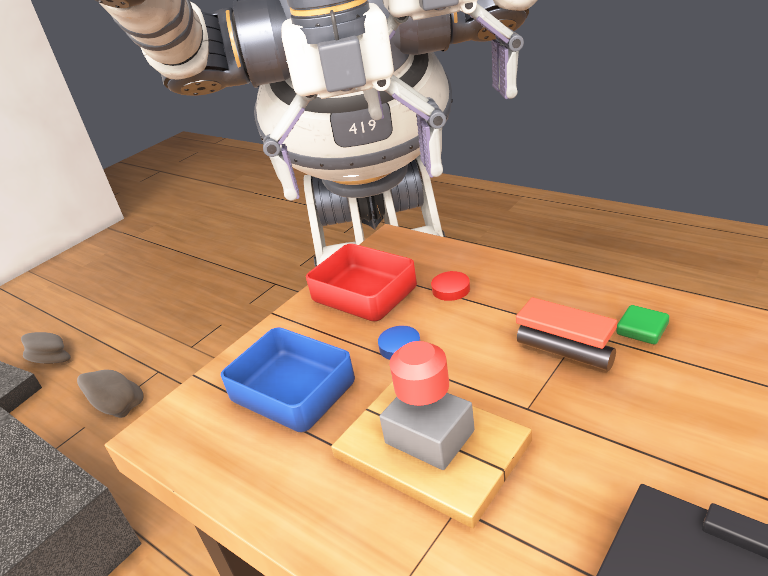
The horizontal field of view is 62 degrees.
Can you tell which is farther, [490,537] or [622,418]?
[622,418]

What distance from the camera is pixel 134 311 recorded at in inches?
89.47

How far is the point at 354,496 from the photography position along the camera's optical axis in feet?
1.694

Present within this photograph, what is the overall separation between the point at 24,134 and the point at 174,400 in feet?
7.700

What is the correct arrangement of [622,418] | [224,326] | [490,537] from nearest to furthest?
[490,537] → [622,418] → [224,326]

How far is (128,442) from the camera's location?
0.607m

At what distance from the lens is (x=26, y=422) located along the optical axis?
73.19 inches

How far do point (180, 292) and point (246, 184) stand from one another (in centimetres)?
90.3

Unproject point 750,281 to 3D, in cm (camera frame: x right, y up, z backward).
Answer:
(109.4, 1.9, -189.7)

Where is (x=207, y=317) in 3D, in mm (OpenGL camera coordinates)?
(-603, -101, -2171)

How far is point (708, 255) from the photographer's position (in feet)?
6.678

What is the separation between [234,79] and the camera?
2.988 ft

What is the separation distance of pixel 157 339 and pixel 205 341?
18.0 cm

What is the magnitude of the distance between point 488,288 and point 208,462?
1.162 ft

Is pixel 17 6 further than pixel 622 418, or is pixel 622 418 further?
pixel 17 6

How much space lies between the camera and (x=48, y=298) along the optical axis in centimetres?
244.2

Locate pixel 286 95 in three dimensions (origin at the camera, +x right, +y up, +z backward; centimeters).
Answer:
(-14.9, 29.4, -97.0)

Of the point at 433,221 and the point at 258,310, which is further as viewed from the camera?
the point at 258,310

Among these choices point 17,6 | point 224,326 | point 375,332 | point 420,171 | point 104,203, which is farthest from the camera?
point 104,203

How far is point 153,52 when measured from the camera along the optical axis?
2.625 ft

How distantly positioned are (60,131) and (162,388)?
1.378 meters

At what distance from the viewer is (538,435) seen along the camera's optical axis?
1.771 feet

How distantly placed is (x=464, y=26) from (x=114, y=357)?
1.632m
